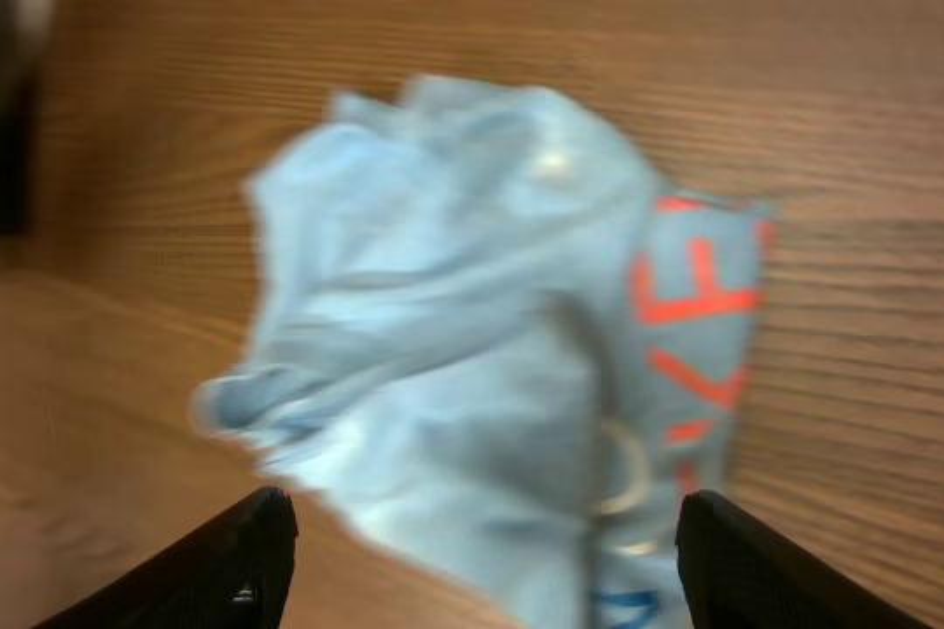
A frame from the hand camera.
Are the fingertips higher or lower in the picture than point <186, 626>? higher
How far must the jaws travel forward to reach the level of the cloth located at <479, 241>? 166 mm
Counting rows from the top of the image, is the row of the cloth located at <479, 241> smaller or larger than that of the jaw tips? smaller
